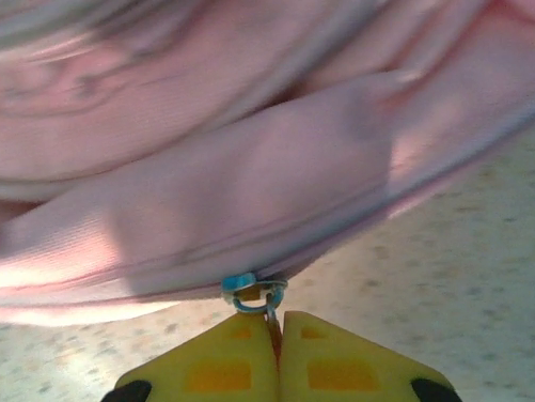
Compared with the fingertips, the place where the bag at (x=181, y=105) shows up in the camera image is higher.
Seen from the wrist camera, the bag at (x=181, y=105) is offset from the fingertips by 0.023 meters left.
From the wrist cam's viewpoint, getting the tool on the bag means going up.
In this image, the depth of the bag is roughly 0.098 meters.
